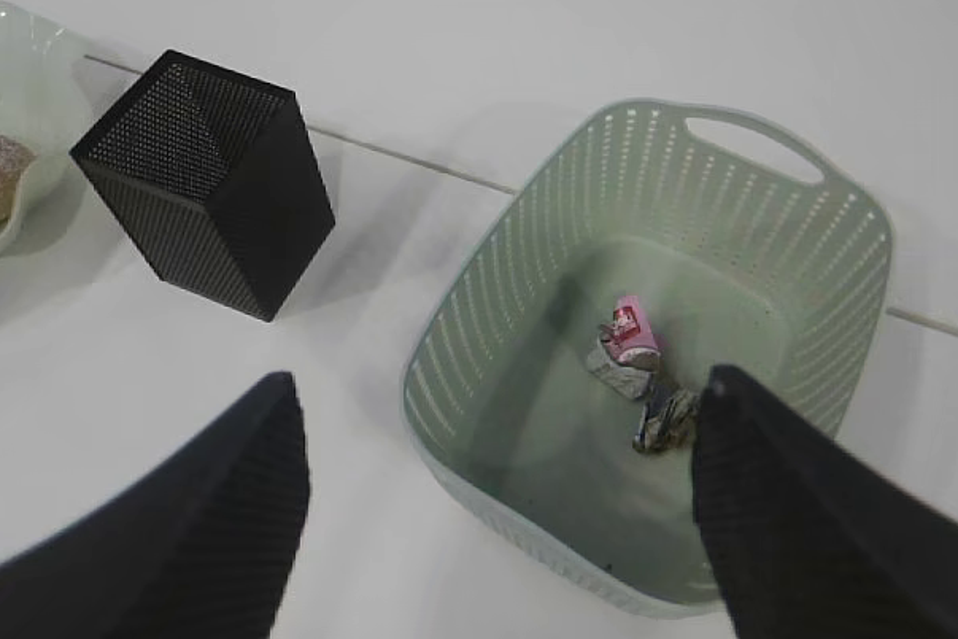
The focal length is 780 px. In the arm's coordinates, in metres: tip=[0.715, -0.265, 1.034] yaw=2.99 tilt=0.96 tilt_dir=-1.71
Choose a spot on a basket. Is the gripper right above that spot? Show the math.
Basket: pixel (200, 158)
Where the gripper would land: (494, 582)
Gap right in the picture ~ -0.158 m
Gap up in the picture ~ 0.213 m
Picture right, in the arm's axes = (cos(yaw), sin(yaw)) = (cos(2.99), sin(2.99)) = (-0.989, 0.151)
Picture up, in the arm's axes = (-sin(yaw), cos(yaw)) = (-0.151, -0.989)
Move = gap right * picture right + gap up * picture up = -0.158 * (-0.989, 0.151) + 0.213 * (-0.151, -0.989) = (0.124, -0.235) m
Goal = tip + move = (0.715, -0.265) + (0.124, -0.235) = (0.839, -0.500) m
Length of the move = sqrt(0.124**2 + (-0.235)**2) = 0.266 m
Lined up (within 0.02 m)? 0.266 >= 0.02, so no
